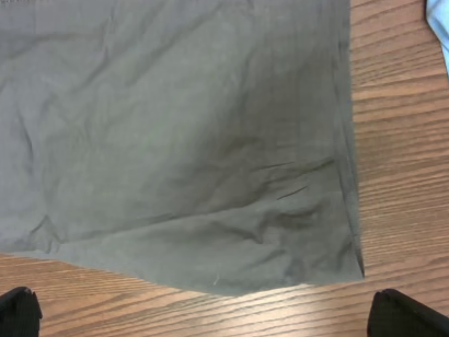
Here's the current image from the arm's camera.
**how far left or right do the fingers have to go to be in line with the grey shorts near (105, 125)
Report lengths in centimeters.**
Just about 9.2 cm left.

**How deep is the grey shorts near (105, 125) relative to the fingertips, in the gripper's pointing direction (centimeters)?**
24.4 cm from the fingertips.

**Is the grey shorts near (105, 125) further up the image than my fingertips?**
Yes.

